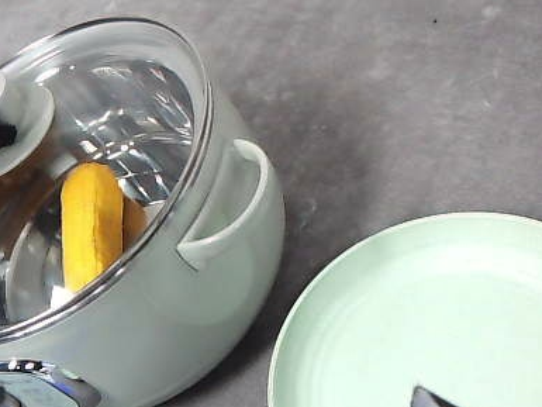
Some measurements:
If I flick the plate at (468, 382) sideways toward whichever left-or-right border of the image is closest, does it go left or right?
right

If you ran np.flipud on the photo, which side would the plate at (468, 382) appear on, left or right?
right

Quick one, camera's view: which side of the corn at (90, 223) is closer to the gripper, right or left?
right

